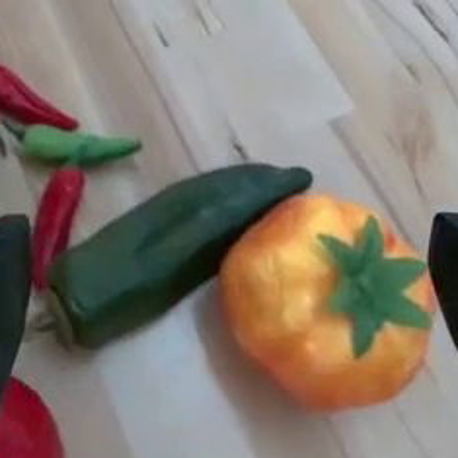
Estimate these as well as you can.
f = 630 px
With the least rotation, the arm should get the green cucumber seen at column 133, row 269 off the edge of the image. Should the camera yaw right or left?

right

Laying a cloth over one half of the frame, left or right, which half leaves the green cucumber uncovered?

right

